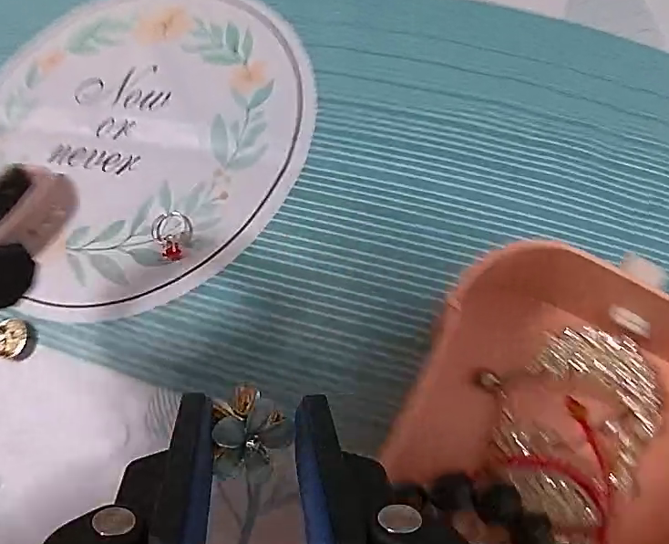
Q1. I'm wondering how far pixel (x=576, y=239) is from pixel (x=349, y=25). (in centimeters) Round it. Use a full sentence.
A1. In the real scene, pixel (x=349, y=25) and pixel (x=576, y=239) are separated by 15 centimeters, point to point.

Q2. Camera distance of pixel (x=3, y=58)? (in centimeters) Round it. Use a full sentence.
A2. The camera sees pixel (x=3, y=58) at a depth of 29 centimeters.

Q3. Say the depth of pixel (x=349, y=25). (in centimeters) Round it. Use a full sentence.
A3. The range from the camera to pixel (x=349, y=25) is 27 centimeters.

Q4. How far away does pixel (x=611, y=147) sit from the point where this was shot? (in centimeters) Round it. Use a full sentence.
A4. Pixel (x=611, y=147) appears at a camera distance of 24 centimeters.

